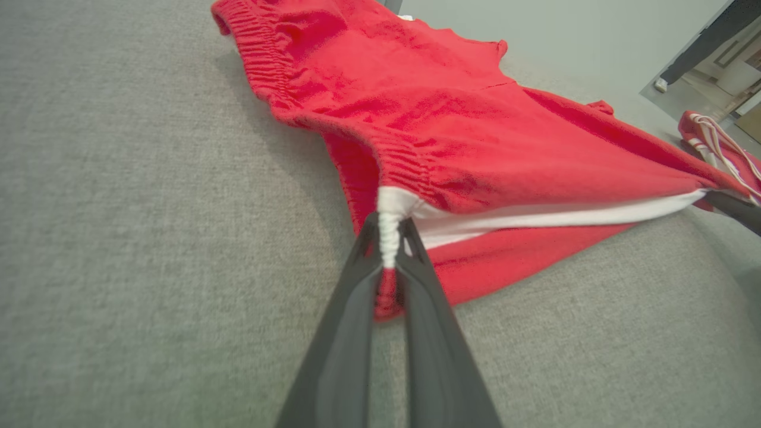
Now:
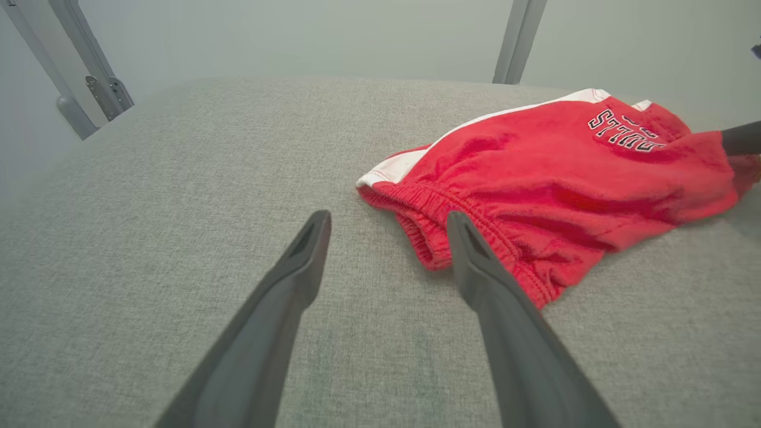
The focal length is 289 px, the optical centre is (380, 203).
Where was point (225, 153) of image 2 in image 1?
out of view
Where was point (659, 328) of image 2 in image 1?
[546, 315]
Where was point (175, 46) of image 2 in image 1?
out of view
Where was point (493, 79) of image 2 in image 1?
hidden
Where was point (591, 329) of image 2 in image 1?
[478, 335]
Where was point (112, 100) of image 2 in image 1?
out of view
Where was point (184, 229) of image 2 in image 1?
out of view
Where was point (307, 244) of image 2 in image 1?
on the gripper
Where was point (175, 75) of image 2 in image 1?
out of view
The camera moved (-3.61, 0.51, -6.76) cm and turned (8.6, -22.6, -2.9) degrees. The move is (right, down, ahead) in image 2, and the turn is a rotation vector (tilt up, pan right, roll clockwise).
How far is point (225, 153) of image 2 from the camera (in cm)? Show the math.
Match in image 1: out of view, so can't triangulate
Depth by eye ≈ 25.9 cm
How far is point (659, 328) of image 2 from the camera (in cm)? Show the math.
Match in image 1: (546, 315)
Lens distortion: too large to triangulate
Depth by eye ≈ 15.3 cm
